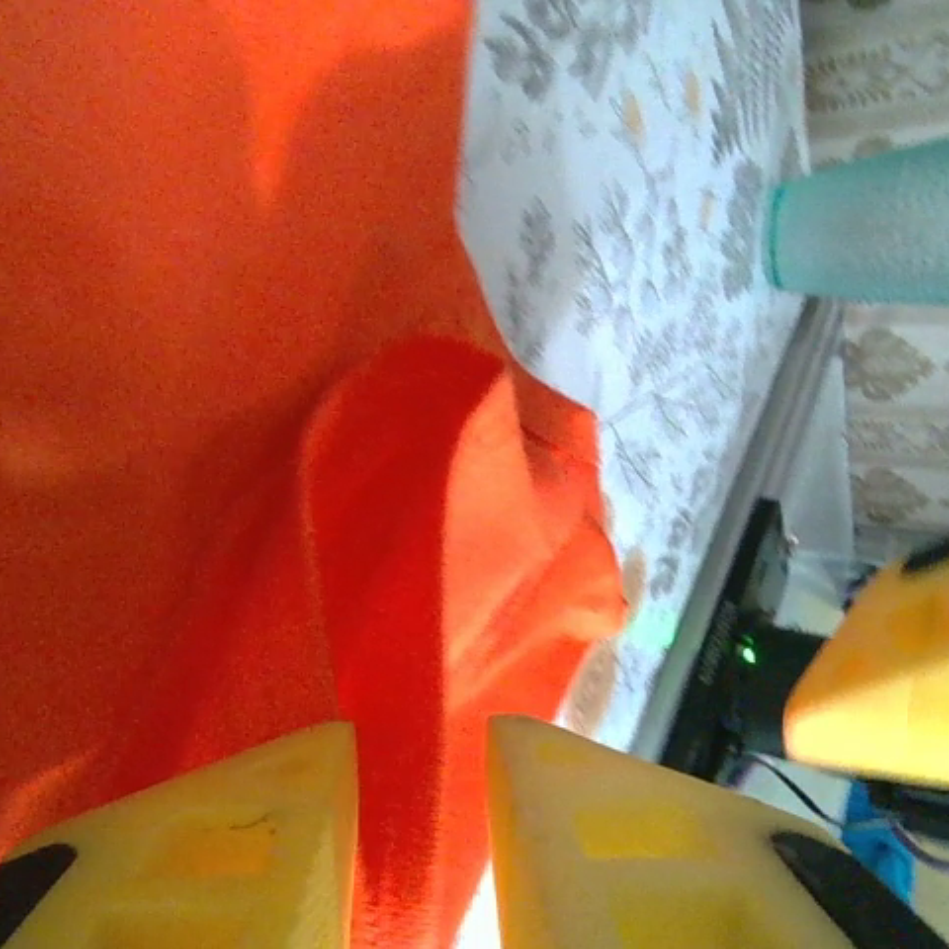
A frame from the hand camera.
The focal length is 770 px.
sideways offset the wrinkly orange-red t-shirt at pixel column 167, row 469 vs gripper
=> Left: 1.5 inches.
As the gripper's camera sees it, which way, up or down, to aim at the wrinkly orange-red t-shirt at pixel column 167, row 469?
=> Up.
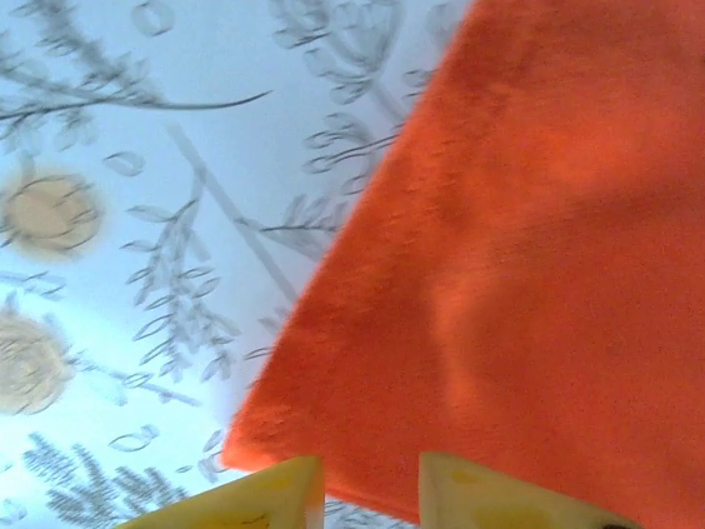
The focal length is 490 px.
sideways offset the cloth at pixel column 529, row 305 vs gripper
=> Right: 1.6 inches.
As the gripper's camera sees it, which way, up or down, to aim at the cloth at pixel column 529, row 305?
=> Up.
